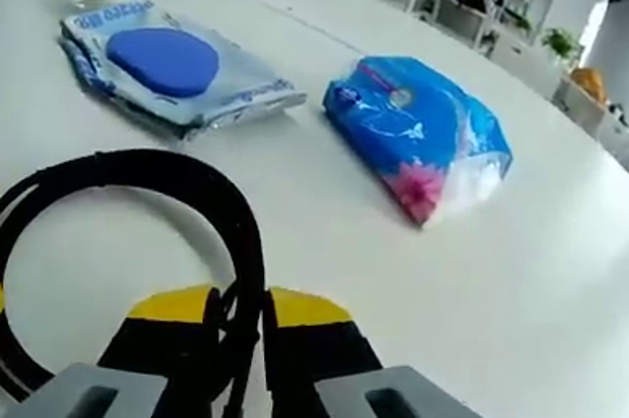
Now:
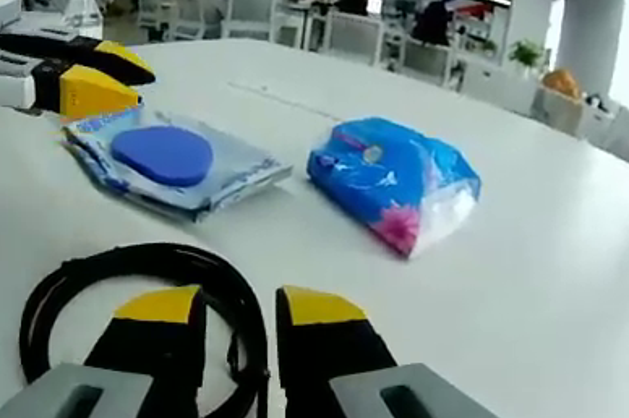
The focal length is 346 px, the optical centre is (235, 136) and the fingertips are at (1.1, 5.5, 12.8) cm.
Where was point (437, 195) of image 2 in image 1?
[467, 162]
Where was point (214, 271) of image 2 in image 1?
[210, 187]
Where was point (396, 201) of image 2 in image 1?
[419, 158]
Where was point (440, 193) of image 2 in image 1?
[469, 161]
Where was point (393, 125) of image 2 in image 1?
[428, 70]
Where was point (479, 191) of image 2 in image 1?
[506, 170]
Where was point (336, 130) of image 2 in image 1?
[362, 63]
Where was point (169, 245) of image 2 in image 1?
[160, 153]
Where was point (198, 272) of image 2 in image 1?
[191, 187]
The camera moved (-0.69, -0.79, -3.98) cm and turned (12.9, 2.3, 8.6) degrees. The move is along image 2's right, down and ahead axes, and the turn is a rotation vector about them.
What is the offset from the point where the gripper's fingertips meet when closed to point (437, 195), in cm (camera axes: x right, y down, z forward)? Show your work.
Same point in image 1: (467, 162)
Lens distortion: too large to triangulate
Depth by eye ≈ 22.3 cm
Right of the camera ≈ 15.1 cm
Down from the camera ≈ 4.4 cm
Offset = (right, down, depth) - fingertips = (15.1, 4.4, 22.3) - (1.1, 5.5, 12.8) = (14.0, -1.1, 9.5) cm
Would closing now pinch that exact spot? no
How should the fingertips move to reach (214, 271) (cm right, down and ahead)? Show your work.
Same point in image 1: (210, 187)
Lens distortion: too large to triangulate
Depth by eye ≈ 18.6 cm
Right of the camera ≈ -1.2 cm
Down from the camera ≈ 7.7 cm
Offset = (right, down, depth) - fingertips = (-1.2, 7.7, 18.6) - (1.1, 5.5, 12.8) = (-2.3, 2.2, 5.8) cm
Would closing now pinch that exact spot? no
